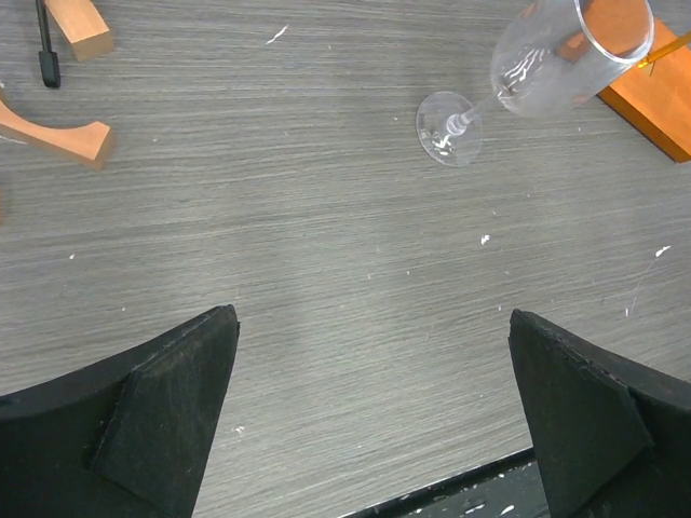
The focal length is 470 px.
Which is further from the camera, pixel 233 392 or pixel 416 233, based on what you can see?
pixel 416 233

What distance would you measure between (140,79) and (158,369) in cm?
29.7

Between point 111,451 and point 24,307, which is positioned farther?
point 24,307

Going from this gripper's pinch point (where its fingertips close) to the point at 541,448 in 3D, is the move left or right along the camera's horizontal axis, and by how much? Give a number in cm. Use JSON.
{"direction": "right", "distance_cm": 4.3}

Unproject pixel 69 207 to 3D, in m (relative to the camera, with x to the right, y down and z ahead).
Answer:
(-0.178, -0.033, 0.314)

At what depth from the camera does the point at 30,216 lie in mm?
306

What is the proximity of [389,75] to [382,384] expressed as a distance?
10.21 inches

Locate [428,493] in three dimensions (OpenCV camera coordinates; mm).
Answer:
(67, 190, 371)

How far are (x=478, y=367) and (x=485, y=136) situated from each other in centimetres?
21.0

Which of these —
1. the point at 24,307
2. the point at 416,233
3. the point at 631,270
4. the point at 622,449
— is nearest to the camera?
the point at 622,449

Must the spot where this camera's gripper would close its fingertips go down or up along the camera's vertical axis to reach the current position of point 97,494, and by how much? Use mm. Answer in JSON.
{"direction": "down", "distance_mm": 20}

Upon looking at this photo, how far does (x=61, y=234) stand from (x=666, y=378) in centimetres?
33.4

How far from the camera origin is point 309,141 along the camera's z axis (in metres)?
0.37

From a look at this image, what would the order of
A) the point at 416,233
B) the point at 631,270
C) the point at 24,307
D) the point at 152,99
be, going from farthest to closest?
the point at 631,270 > the point at 416,233 > the point at 152,99 > the point at 24,307

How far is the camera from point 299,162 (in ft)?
1.20

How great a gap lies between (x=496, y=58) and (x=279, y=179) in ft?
0.57

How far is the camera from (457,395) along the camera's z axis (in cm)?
38.6

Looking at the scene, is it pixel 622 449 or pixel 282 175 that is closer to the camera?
pixel 622 449

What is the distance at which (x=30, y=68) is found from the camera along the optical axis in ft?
1.03

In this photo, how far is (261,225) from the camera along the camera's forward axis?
1.151 ft

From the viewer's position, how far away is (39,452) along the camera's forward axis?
66 mm

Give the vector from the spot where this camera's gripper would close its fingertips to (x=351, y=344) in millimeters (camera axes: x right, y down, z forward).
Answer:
(-3, 48, 213)

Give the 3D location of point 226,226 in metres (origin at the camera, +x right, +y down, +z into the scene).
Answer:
(-0.085, -0.024, 0.343)

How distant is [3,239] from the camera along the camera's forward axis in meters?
0.30

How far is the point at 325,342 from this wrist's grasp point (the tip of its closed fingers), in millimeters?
213

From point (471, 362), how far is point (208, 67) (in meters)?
0.31

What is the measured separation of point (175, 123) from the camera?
0.34 metres
